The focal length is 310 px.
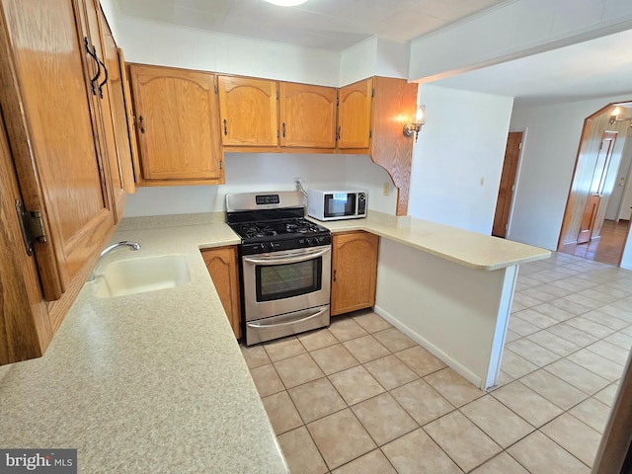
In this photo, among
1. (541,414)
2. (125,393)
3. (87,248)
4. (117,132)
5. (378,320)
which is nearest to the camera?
(87,248)

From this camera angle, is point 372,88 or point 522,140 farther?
point 522,140

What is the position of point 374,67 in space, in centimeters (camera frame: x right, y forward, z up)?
(46, 242, 133)

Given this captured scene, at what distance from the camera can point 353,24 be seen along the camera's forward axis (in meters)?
2.15

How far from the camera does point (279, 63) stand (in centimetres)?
255

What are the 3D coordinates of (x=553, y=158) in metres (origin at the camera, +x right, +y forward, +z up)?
(3.80, 4.91, 1.26)

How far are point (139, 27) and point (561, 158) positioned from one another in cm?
576

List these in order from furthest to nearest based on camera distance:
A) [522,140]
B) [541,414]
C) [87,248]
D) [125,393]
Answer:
1. [522,140]
2. [541,414]
3. [125,393]
4. [87,248]

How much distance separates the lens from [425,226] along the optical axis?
275cm

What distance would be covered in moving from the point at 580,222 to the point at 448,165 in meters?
3.32

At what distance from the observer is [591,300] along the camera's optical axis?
341cm

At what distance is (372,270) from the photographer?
9.78ft

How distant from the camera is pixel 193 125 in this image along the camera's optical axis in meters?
2.31

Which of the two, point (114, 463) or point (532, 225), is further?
point (532, 225)

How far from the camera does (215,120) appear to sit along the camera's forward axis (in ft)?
7.76

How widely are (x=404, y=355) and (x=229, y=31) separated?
2824mm

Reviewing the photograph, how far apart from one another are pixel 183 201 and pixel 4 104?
245 cm

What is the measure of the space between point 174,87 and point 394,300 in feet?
8.18

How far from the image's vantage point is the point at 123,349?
1001 millimetres

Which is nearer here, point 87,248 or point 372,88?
point 87,248

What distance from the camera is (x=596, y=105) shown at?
14.4 ft

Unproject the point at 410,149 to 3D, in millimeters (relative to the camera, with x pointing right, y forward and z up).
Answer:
(821, 2670, 760)

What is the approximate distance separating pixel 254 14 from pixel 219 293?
1.96 meters
